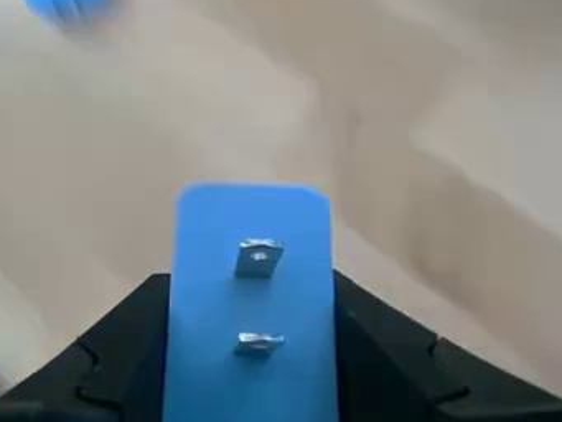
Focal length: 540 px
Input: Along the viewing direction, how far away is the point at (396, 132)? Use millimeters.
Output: 258 mm
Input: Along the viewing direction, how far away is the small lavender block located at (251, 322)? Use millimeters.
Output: 90 mm
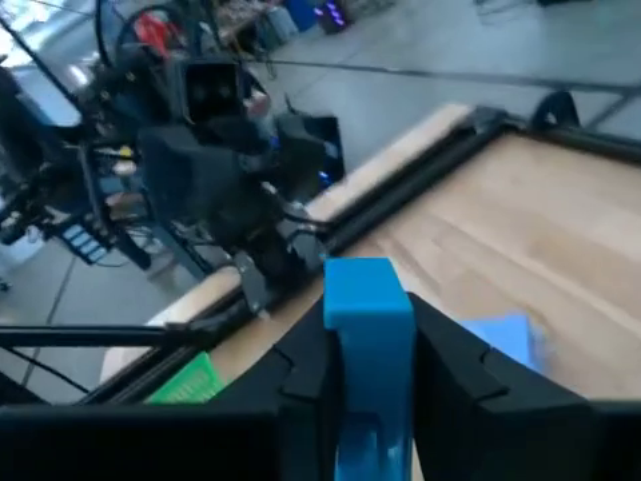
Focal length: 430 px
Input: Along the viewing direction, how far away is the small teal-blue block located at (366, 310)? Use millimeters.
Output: 83 mm
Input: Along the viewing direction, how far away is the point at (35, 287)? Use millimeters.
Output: 4223 mm
